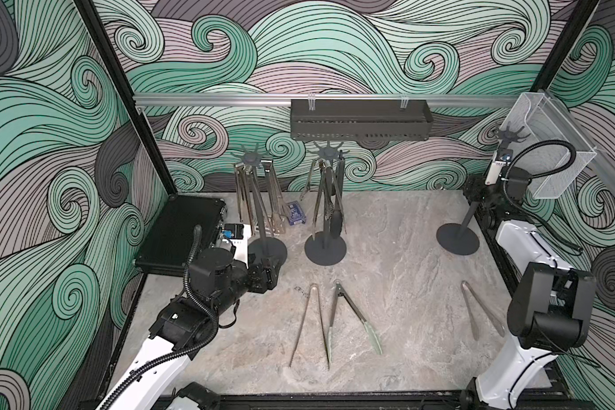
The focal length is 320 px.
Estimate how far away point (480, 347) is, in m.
0.868
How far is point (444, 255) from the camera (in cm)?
105.8
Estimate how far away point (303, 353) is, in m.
0.858
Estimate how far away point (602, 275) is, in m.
0.759
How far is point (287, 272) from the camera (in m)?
1.017
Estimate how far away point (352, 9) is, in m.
0.804
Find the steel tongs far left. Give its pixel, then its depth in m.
(243, 170), 0.732 m
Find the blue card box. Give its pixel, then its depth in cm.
(295, 214), 114.7 cm
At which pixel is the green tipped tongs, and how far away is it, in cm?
(338, 289), 96.1 cm
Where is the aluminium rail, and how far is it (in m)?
(140, 100), 0.965 m
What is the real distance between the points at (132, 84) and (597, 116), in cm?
123.2
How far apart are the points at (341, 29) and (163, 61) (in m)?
0.500
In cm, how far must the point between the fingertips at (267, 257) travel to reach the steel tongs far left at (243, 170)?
20.4
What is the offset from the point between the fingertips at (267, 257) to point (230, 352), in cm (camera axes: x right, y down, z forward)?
-11.6, 26.8, 11.9
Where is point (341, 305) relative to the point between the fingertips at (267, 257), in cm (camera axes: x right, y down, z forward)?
18.8, 16.6, 20.6
